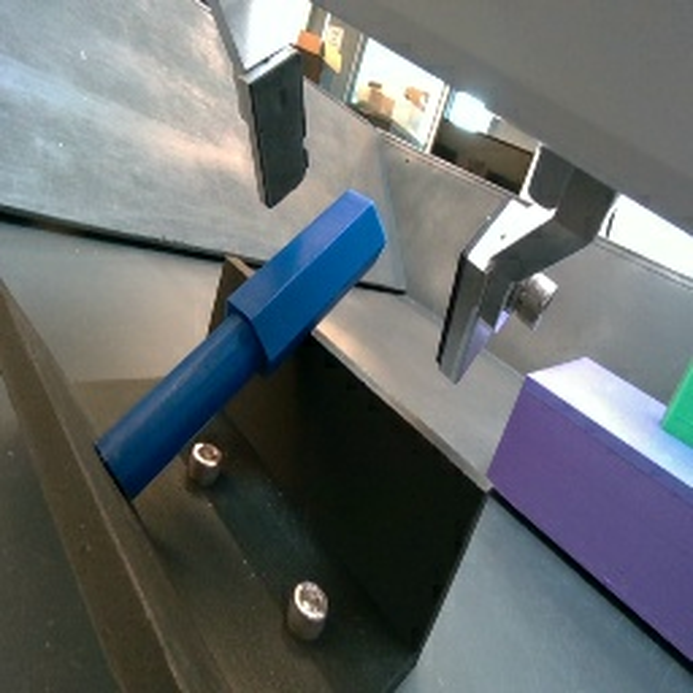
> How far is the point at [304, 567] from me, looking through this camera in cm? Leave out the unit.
12.4
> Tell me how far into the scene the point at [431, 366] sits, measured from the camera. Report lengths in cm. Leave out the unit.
37.3
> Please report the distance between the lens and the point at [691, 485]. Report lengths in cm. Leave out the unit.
17.7
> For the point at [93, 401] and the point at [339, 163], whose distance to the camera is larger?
point at [339, 163]
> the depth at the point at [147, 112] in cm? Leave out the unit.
32.5
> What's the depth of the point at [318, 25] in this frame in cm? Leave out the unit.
320.6
